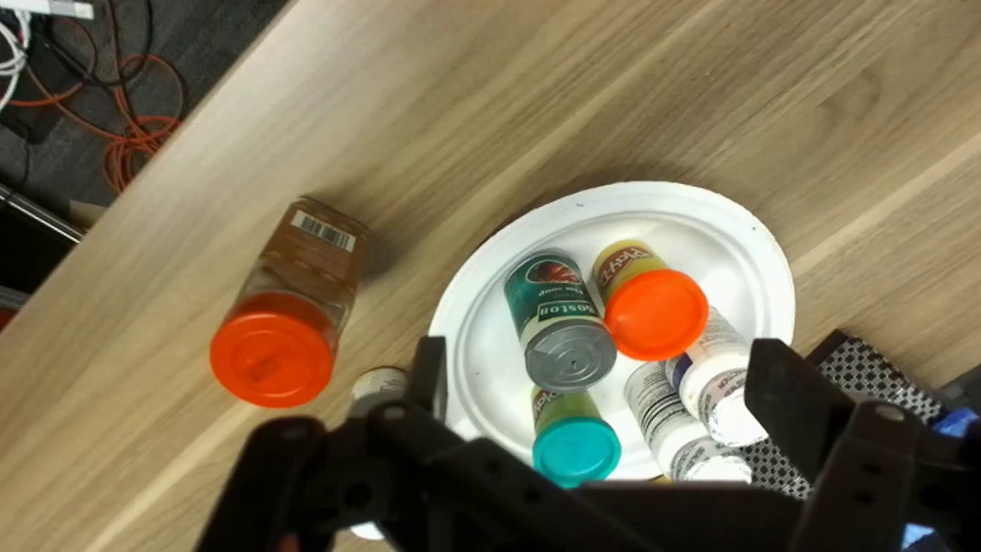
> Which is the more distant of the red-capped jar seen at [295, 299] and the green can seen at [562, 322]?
Looks like the green can.
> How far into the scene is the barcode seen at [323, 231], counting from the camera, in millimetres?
Somewhere near 265 millimetres.
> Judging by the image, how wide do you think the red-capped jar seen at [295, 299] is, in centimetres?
It measures about 4.2 centimetres.
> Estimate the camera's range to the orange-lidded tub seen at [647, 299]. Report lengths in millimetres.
Estimated at 270 millimetres.
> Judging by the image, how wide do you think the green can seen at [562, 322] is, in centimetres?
Looks like 4.1 centimetres.
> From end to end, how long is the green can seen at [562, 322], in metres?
0.075 metres or so.
